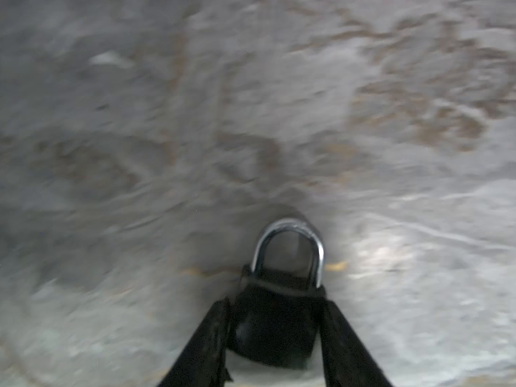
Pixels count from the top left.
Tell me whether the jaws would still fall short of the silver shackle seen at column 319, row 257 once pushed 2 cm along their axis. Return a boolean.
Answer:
false
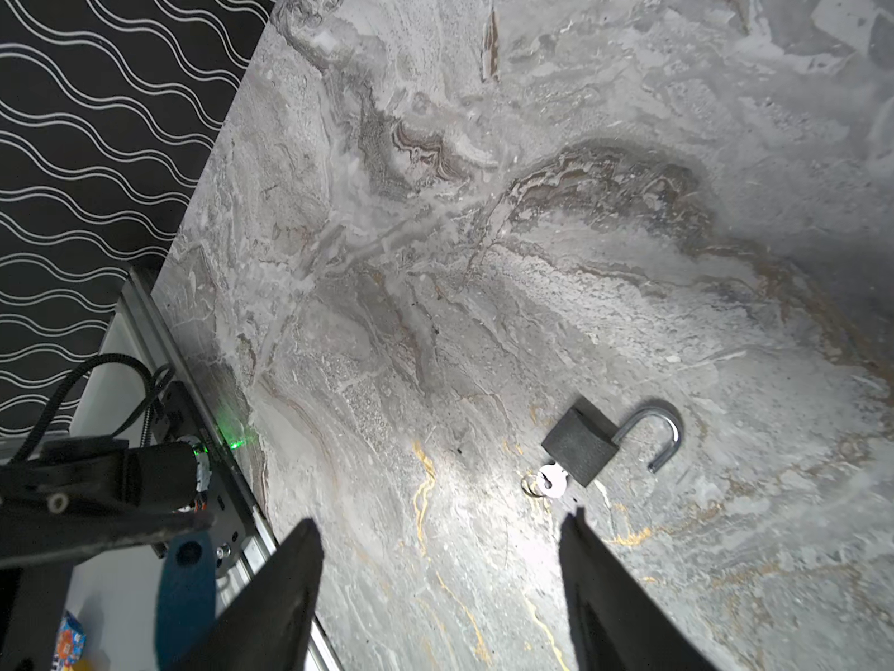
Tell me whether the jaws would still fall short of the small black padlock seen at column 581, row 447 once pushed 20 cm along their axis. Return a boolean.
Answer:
false
